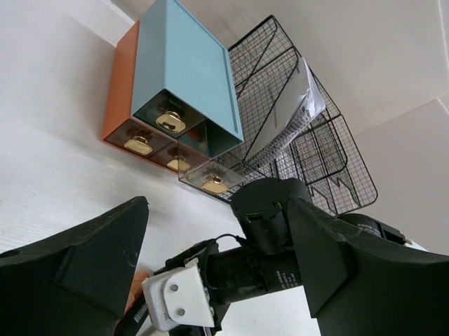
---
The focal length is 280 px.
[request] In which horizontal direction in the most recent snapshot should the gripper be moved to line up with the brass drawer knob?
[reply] left
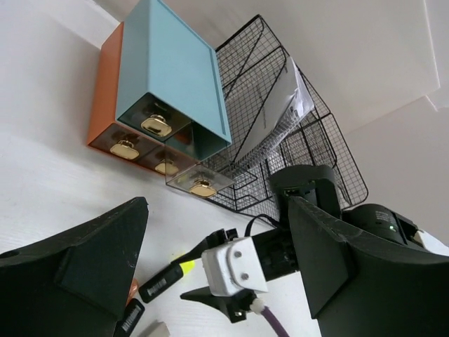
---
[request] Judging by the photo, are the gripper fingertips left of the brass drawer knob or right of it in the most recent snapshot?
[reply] right
